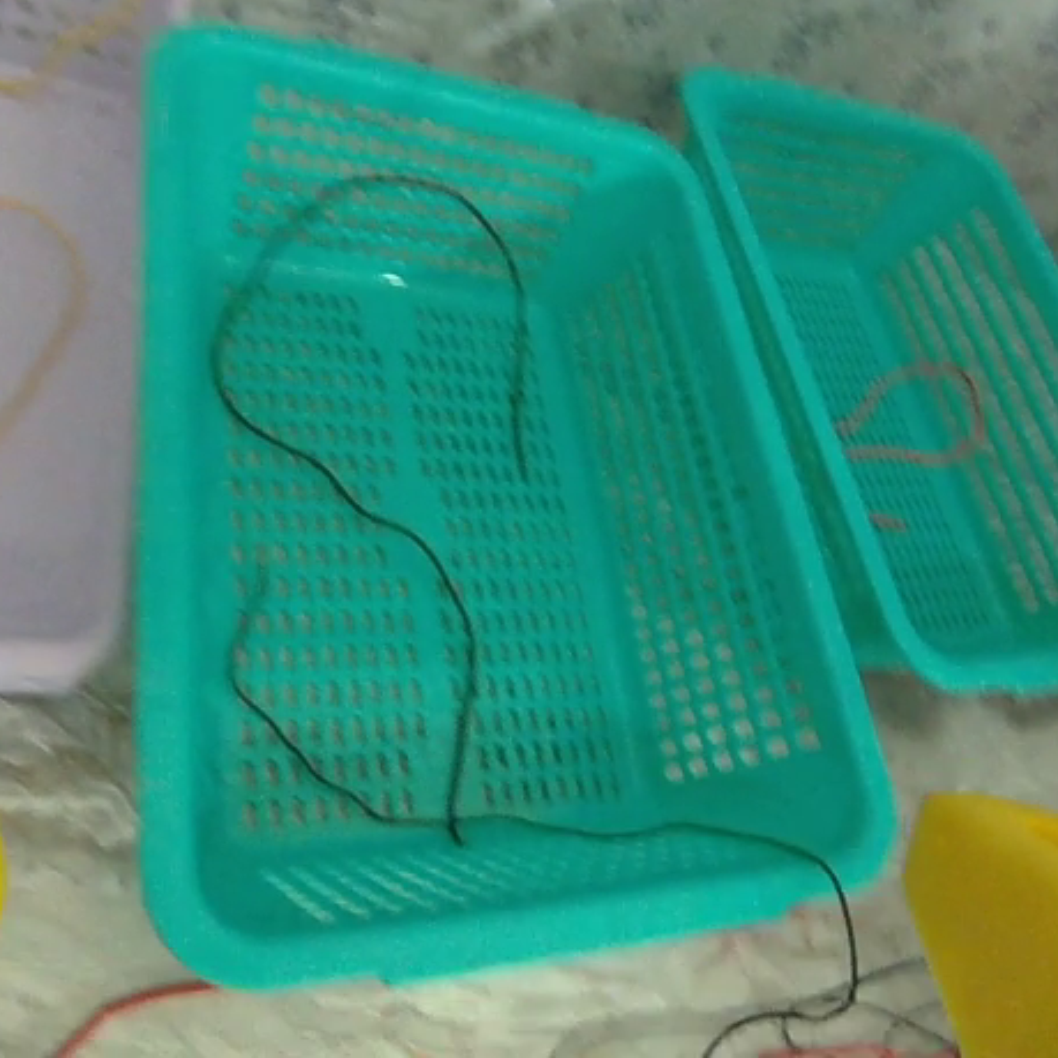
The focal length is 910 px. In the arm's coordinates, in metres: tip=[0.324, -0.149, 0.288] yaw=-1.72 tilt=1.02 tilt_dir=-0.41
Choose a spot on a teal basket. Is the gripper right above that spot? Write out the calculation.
Teal basket: pixel (669, 671)
Where the gripper would land: (199, 947)
Error right in the picture ≈ 0.204 m
Error up in the picture ≈ 0.122 m
Picture right, in the arm's axes = (cos(yaw), sin(yaw)) = (cos(-1.72), sin(-1.72)) = (-0.149, -0.989)
Picture up, in the arm's axes = (-sin(yaw), cos(yaw)) = (0.989, -0.149)
Move = error right × picture right + error up × picture up = 0.204 × (-0.149, -0.989) + 0.122 × (0.989, -0.149) = (0.090, -0.220) m
Target = tip + move = (0.324, -0.149) + (0.090, -0.220) = (0.414, -0.369) m
Length of the move = √(0.090² + (-0.220)²) = 0.238 m
Lined up (within 0.02 m)? 0.238 ≥ 0.02, so no
